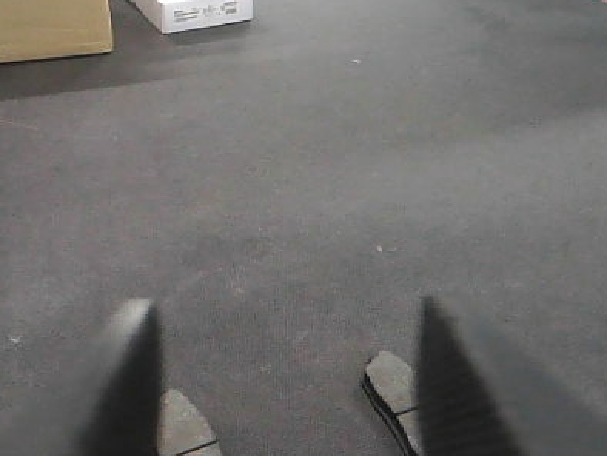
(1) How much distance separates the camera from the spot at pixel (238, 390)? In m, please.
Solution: 0.494
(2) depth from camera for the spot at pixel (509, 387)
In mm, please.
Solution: 97
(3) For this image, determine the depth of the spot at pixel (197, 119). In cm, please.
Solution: 83.4
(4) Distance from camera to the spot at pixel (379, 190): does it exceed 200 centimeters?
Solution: no
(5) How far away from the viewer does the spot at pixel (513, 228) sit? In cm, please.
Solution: 64.9
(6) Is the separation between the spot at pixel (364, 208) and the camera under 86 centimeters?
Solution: yes
